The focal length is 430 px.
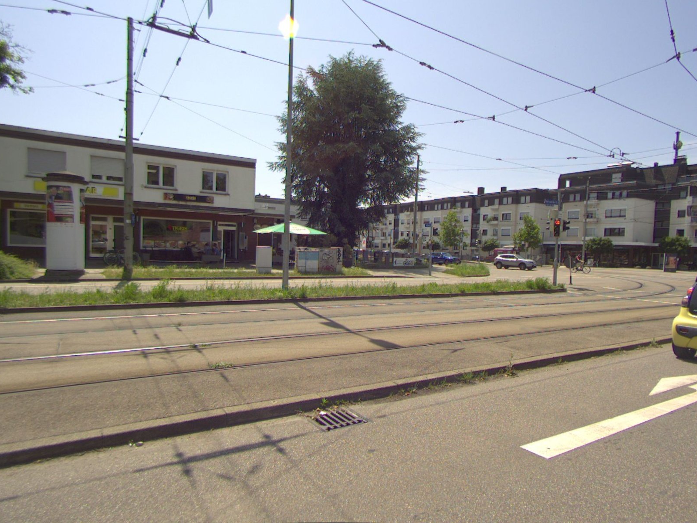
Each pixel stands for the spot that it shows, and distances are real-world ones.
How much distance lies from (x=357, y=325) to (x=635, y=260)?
240 feet

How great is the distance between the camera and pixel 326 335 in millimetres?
7327

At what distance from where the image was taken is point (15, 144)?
21.9m

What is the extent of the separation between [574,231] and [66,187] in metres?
73.2

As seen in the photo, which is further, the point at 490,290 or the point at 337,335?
the point at 490,290

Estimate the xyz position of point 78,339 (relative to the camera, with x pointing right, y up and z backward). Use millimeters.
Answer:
(-3971, -1103, -6173)

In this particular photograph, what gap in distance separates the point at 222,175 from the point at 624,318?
91.0ft

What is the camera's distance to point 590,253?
70.0m

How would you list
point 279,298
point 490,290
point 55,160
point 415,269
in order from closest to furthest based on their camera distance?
point 279,298
point 490,290
point 55,160
point 415,269

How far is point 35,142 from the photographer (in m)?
22.4

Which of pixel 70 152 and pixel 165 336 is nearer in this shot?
pixel 165 336

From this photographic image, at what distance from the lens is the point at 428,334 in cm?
769

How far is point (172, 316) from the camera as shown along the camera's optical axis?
27.7 feet

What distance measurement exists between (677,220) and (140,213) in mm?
73314

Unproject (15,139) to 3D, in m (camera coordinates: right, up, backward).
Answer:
(-17.34, 6.11, -21.84)

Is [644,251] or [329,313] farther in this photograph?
[644,251]

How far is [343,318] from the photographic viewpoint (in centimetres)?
897

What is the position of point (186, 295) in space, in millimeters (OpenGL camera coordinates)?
(-3951, -793, -10331)

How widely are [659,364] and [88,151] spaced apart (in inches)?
1055

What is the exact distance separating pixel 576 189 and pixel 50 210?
74.4 m

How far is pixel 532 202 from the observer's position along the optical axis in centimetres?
7520

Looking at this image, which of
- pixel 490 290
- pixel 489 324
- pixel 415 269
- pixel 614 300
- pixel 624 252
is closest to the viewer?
pixel 489 324

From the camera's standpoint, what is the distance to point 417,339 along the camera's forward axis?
7291 mm
